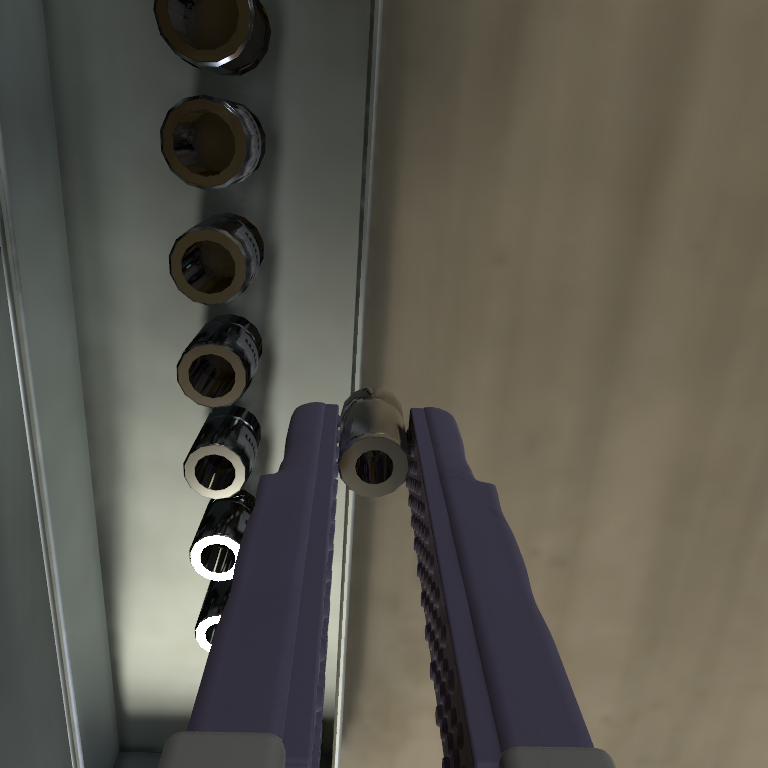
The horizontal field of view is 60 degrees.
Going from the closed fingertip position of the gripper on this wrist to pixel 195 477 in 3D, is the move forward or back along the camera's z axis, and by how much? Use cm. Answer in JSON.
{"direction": "forward", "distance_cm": 4.6}

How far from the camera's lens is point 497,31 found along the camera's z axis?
0.662 feet

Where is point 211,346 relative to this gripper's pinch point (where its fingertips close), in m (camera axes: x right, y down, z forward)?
(-0.048, -0.024, 0.030)

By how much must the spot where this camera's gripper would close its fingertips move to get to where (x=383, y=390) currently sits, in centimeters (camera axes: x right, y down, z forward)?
(0.3, -1.1, 0.6)

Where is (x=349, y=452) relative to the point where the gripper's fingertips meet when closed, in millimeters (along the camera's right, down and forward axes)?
(-5, 2, -19)

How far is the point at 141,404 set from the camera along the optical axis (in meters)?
0.238

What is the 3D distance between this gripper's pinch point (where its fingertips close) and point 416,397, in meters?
0.078

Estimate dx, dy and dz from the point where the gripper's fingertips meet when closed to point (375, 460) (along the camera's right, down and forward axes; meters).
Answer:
(0.001, 0.006, -0.005)

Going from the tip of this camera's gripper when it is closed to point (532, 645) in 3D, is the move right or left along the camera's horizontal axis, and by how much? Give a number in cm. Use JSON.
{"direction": "right", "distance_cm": 2.3}

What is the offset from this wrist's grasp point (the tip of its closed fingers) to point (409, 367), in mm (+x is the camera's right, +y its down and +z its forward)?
(12, -19, 72)

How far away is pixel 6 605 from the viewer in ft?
0.636

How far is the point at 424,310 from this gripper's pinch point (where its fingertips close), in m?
0.077

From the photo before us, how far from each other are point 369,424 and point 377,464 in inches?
0.52

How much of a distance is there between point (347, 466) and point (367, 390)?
0.028m

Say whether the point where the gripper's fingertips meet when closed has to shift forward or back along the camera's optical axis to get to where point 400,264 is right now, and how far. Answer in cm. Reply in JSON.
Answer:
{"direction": "forward", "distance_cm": 5.8}

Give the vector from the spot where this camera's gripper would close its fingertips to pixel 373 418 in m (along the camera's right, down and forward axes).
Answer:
(0.000, -0.005, -0.012)

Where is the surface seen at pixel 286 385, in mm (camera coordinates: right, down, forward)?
(-35, 1, 237)

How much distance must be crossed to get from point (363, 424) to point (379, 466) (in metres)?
0.013

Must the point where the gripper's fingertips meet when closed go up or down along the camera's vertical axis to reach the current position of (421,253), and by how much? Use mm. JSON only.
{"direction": "up", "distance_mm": 57}

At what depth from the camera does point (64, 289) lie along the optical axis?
216 millimetres
